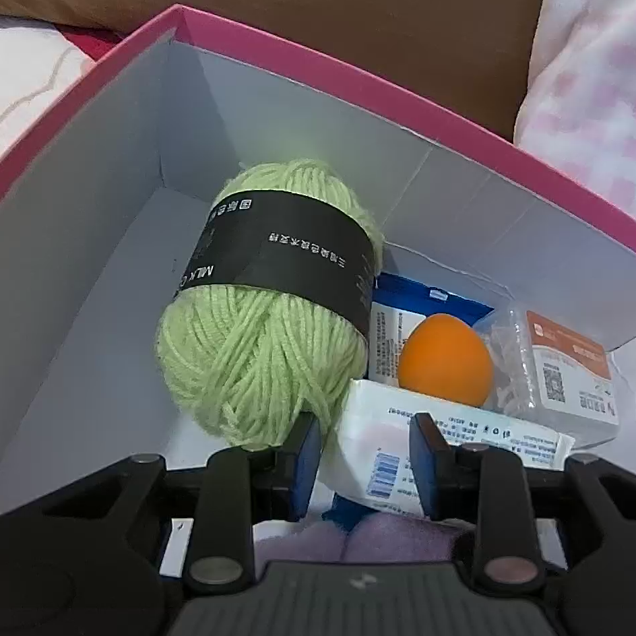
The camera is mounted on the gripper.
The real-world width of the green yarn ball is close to 7.0cm.
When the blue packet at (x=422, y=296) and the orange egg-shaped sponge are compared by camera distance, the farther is the blue packet.
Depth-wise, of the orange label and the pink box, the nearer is the pink box.
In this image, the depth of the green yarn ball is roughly 15.9cm.
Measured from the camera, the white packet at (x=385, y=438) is 16.4cm away.
